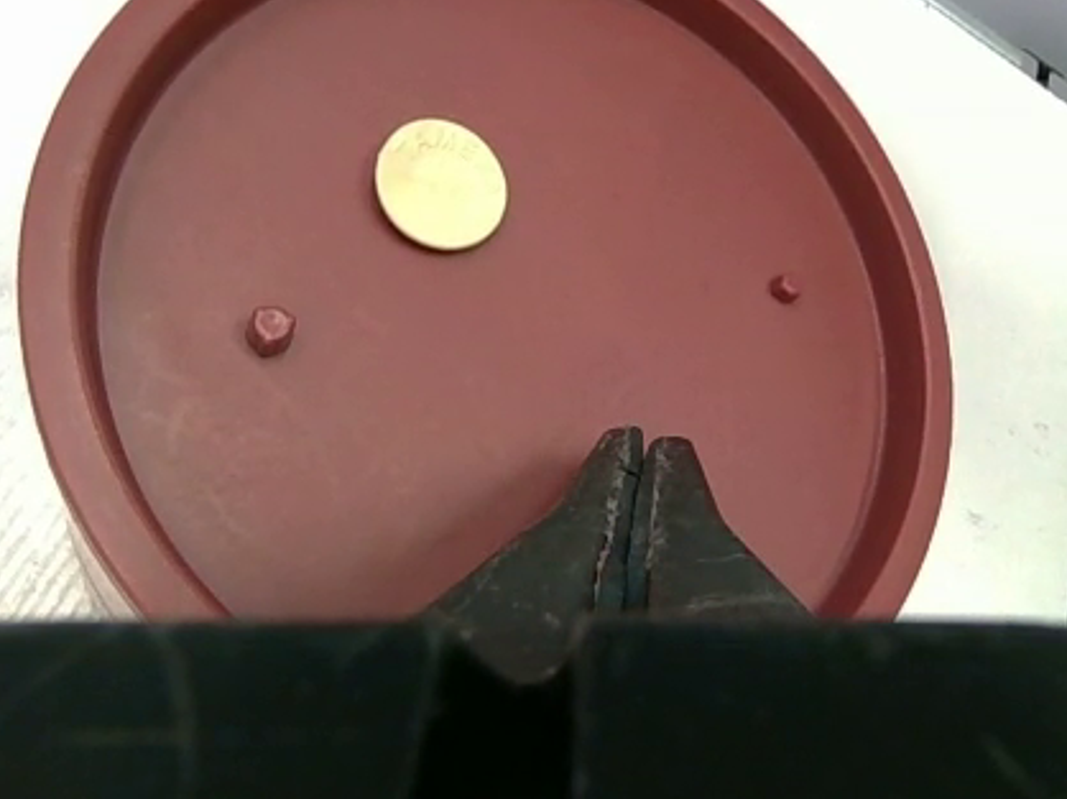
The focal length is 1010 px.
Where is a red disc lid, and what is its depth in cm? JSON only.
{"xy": [700, 271], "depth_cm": 17.5}
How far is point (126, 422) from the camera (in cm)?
12.4
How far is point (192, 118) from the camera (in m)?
0.140
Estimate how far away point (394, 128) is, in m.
0.154
